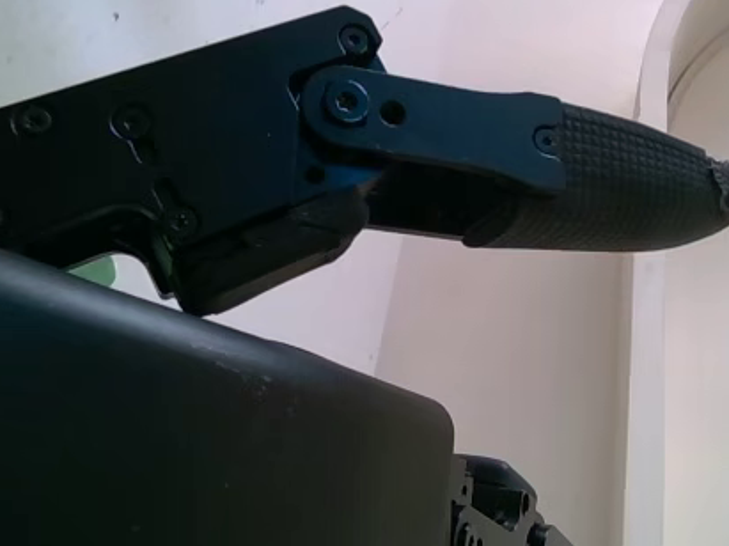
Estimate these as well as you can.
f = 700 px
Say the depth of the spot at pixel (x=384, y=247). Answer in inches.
25.6 inches

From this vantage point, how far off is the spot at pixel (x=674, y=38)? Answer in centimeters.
68.7 centimeters

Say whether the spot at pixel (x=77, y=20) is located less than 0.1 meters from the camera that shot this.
no

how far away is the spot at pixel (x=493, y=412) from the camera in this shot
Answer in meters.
0.622 meters

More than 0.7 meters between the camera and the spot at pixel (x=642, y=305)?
no

